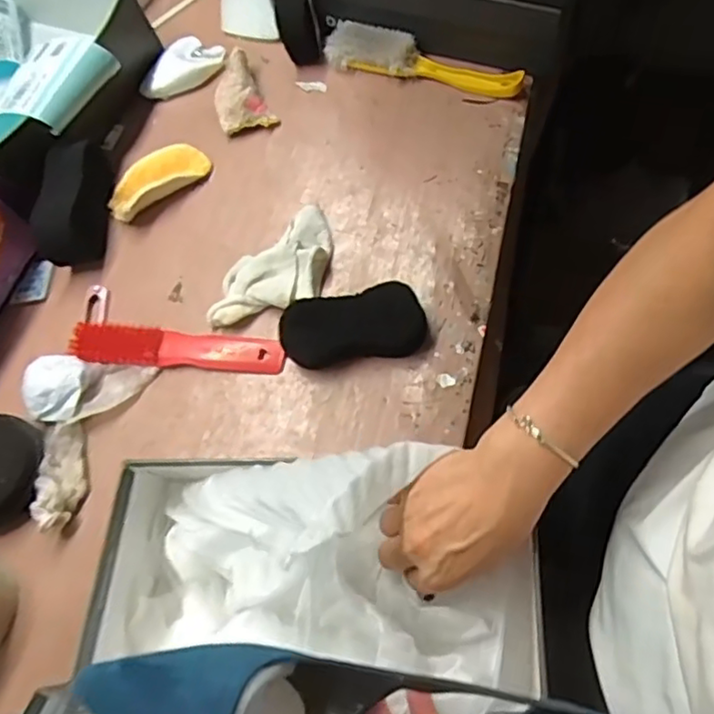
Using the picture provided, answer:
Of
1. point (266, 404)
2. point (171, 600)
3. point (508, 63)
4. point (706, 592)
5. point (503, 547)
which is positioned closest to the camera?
point (706, 592)

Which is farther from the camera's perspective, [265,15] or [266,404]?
[265,15]

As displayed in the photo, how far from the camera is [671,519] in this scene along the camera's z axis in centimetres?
38.5

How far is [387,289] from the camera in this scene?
22.16 inches

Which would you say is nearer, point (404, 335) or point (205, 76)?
point (404, 335)

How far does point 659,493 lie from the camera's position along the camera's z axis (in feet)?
1.336

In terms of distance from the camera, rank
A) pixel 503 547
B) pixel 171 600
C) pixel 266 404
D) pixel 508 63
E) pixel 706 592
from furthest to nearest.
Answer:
pixel 508 63
pixel 266 404
pixel 171 600
pixel 503 547
pixel 706 592

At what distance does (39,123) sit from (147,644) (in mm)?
464

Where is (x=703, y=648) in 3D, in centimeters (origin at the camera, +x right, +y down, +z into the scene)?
(19.0, 15.8, 32.9)

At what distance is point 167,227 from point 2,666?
1.282ft

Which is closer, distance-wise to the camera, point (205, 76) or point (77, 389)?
point (77, 389)

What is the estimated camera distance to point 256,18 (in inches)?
28.71

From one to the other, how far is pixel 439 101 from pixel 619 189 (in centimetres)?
77.7

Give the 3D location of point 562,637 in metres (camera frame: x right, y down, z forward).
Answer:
(0.165, 0.218, 0.491)

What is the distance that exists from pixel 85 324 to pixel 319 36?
0.411 m

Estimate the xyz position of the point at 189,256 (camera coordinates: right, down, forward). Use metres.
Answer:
(-0.161, -0.105, 0.656)

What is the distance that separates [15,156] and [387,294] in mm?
367

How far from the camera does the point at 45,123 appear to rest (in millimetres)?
626

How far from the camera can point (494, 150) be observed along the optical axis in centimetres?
63.2

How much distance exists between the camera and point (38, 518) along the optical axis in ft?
1.830

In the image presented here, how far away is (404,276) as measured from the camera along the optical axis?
0.599 m

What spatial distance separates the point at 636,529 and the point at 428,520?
140 millimetres

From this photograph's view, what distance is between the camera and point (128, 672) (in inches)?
12.74
